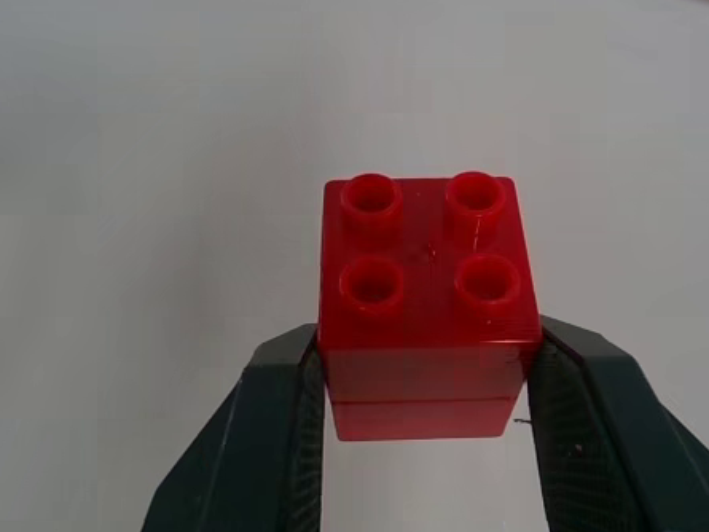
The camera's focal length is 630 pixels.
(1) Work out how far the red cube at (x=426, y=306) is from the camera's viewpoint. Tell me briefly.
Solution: Depth: 3.5 inches.
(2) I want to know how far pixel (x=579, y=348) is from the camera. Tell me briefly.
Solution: Close to 3.0 inches.
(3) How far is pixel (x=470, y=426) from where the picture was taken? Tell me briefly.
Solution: 4.2 inches or so.
